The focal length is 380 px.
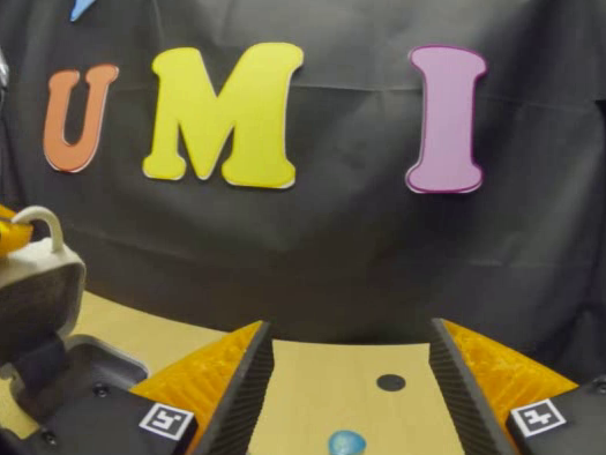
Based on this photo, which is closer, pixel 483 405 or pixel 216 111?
pixel 483 405

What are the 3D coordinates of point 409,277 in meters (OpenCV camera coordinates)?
(0.221, 0.121, 0.767)

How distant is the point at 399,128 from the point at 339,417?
2.001 feet

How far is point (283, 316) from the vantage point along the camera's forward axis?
826mm

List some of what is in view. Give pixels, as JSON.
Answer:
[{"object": "little suitcase", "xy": [34, 316]}]

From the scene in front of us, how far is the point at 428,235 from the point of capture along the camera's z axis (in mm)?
743

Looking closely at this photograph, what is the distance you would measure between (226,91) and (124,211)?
39.6cm

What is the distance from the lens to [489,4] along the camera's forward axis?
616 mm

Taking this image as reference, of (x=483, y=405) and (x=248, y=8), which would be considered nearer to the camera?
(x=483, y=405)

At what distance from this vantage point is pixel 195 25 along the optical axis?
720mm

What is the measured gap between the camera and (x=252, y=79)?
2.345 ft

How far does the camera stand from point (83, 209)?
0.86 meters

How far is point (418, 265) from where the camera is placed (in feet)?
2.49

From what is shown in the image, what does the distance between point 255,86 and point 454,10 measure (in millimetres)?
465

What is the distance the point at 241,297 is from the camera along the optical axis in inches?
32.58

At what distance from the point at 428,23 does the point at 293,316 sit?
776mm

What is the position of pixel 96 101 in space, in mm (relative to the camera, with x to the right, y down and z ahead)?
(-524, -339, 791)
